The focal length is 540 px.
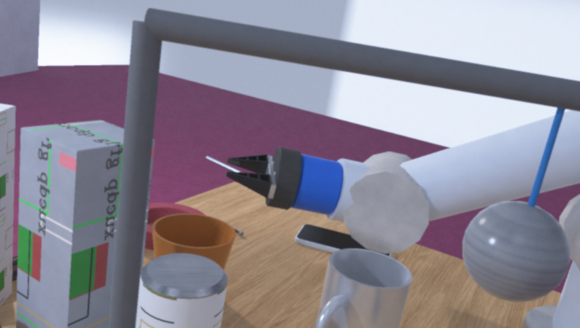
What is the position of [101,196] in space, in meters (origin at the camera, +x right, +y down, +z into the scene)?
(-0.140, 0.024, 0.403)

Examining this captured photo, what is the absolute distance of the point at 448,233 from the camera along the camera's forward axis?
9.223 ft

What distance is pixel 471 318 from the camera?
0.665 meters

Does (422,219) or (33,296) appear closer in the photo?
(33,296)

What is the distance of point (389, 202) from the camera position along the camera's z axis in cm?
62.8

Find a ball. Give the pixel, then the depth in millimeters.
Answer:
(516, 251), 213 millimeters

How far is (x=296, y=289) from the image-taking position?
0.665 m

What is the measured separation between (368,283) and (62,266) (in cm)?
28.8

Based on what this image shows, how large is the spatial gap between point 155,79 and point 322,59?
67mm

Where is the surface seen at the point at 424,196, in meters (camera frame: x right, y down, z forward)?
(0.153, 0.037, 0.618)

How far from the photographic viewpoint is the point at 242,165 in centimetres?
67.1

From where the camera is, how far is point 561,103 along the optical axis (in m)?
0.210

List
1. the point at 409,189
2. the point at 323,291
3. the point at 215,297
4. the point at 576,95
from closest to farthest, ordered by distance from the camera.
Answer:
the point at 576,95
the point at 215,297
the point at 323,291
the point at 409,189

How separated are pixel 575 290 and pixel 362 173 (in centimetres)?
25.9

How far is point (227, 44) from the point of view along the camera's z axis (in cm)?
20.8

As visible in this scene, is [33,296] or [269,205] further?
[269,205]

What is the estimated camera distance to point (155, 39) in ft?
0.688

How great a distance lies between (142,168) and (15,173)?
272.9cm
